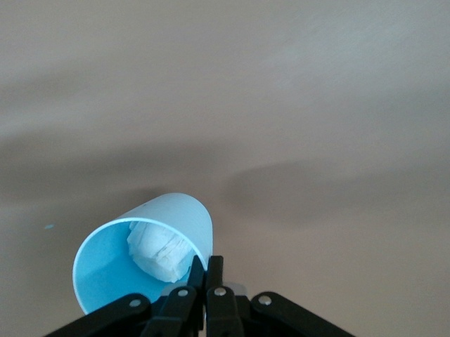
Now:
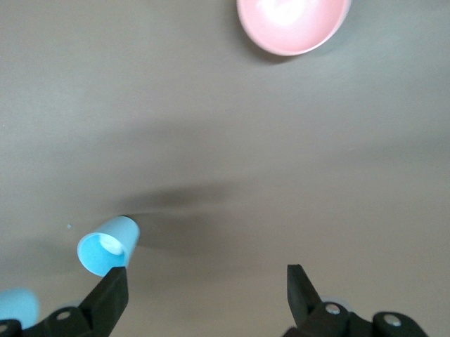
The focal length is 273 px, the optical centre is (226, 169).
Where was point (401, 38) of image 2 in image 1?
out of view
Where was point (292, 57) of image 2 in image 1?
out of view
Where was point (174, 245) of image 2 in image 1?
hidden
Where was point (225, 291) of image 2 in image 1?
hidden
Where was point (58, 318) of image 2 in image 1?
on the gripper
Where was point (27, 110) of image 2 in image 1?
out of view
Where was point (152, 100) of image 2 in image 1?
[172, 27]
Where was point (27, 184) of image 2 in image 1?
out of view
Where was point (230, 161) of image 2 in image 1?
[290, 123]
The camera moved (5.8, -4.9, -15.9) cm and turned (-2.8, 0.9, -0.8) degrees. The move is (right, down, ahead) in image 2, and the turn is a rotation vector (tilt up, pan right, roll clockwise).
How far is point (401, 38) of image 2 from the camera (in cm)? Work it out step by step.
In image 1: out of view, so can't triangulate
Depth ≈ 38.1 cm
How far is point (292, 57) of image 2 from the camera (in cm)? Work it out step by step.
In image 1: out of view, so can't triangulate
Depth ≈ 39.6 cm
